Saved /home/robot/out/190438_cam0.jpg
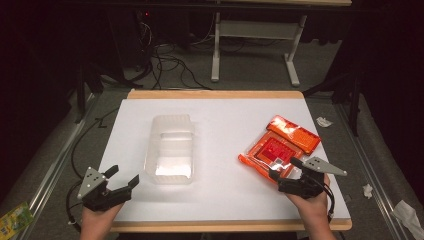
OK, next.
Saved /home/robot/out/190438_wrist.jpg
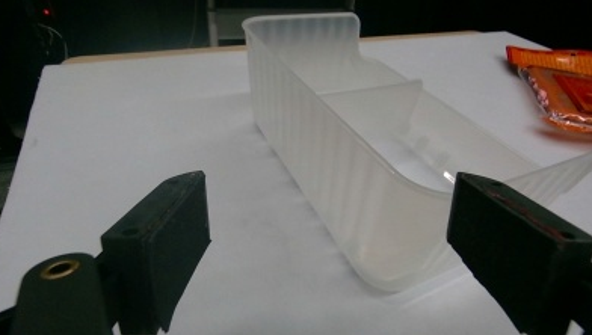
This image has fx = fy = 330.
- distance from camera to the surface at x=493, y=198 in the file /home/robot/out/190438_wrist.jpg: 0.081 metres
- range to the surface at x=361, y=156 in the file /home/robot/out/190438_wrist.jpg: 0.155 metres
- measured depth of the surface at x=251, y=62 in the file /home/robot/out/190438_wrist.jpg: 0.273 metres
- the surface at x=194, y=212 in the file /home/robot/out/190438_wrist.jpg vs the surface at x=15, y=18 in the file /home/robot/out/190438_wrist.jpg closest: the surface at x=194, y=212 in the file /home/robot/out/190438_wrist.jpg
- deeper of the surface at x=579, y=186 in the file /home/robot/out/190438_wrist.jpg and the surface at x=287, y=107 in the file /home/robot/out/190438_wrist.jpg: the surface at x=579, y=186 in the file /home/robot/out/190438_wrist.jpg
